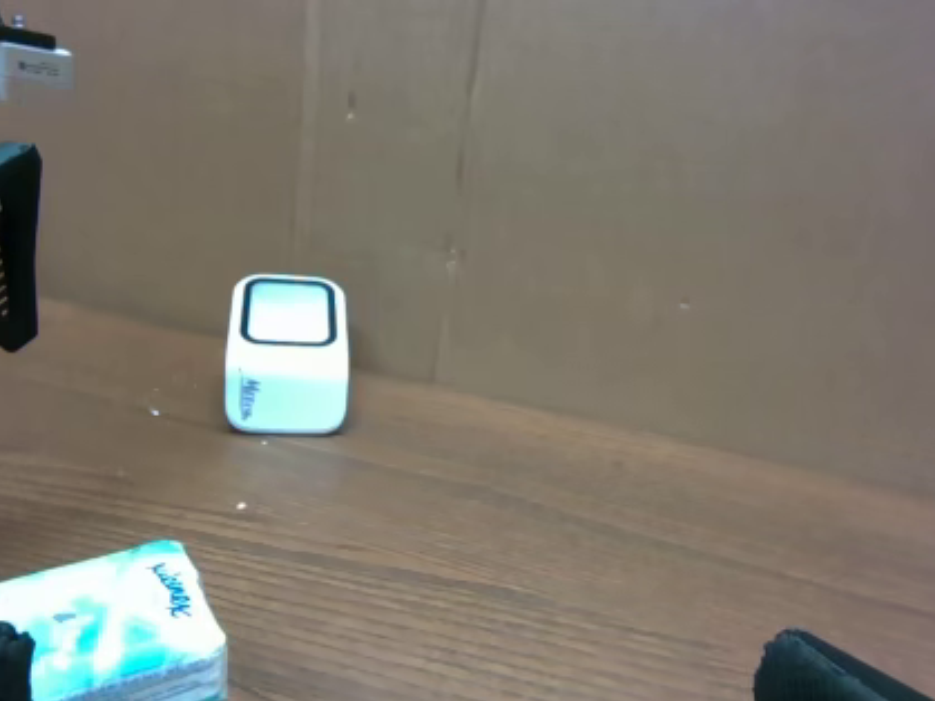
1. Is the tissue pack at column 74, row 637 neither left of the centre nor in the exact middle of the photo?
no
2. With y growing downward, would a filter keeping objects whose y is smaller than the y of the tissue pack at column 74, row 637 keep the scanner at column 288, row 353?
yes
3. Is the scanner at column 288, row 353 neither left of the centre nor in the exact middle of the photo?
no
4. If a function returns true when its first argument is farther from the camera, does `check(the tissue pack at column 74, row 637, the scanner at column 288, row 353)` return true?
no
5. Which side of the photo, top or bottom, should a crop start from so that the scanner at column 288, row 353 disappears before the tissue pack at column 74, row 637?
top
